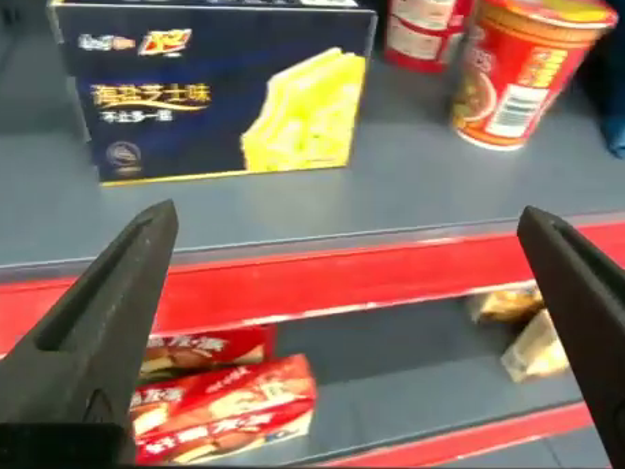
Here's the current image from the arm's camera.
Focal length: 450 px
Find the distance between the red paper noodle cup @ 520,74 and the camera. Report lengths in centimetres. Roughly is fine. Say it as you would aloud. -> thirty-two centimetres
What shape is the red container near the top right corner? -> A tapered cylinder, like a cup
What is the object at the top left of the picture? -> A navy box of crackers
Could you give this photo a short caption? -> Robot gripper facing shelves of packaged snacks
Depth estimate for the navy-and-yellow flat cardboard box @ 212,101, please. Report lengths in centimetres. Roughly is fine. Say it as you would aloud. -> twenty-seven centimetres
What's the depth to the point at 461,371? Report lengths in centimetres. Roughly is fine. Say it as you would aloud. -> sixty-eight centimetres
